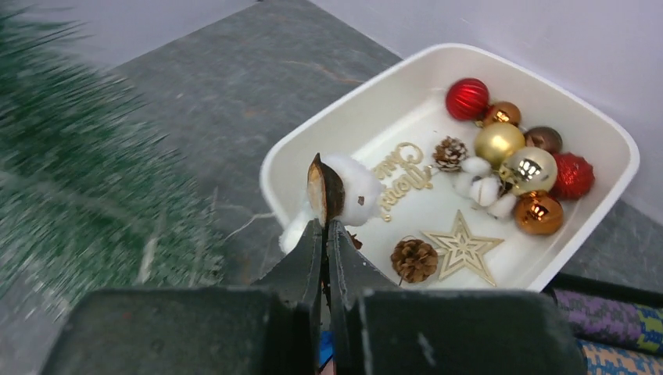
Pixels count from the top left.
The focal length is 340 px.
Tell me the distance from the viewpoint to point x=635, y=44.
The depth is 32.8 cm.

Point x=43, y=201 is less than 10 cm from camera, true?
No.

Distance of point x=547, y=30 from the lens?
37.9 cm from the camera.

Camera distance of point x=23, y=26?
Estimated at 13.6 cm.

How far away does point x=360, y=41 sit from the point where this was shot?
That's 59.6 cm.

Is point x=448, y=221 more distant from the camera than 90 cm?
No.

